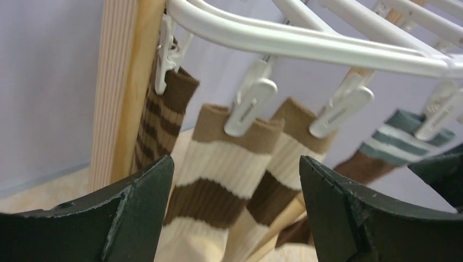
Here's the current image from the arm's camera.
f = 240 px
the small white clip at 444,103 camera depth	20.2 centimeters.
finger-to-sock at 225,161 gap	4.0 centimeters.
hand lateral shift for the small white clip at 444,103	18.2 centimeters right.
